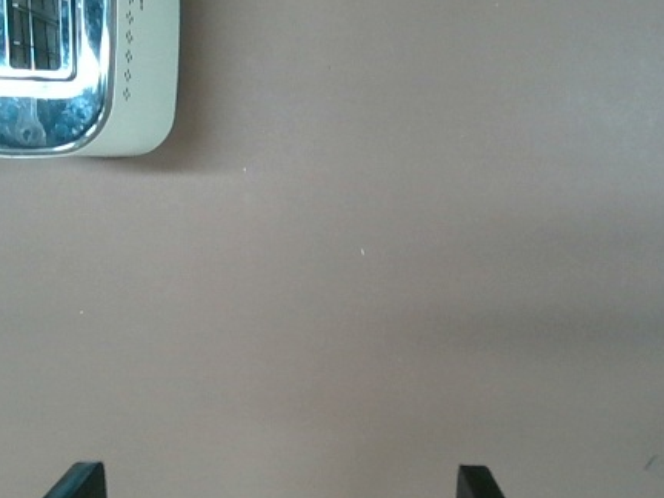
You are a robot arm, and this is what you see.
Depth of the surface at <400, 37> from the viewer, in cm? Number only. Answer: 55.9
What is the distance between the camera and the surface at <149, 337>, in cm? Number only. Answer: 61.0
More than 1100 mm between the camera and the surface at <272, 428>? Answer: no
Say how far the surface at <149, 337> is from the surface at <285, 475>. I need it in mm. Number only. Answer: 206
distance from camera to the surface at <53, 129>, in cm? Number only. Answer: 40.9
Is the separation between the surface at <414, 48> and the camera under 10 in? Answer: no
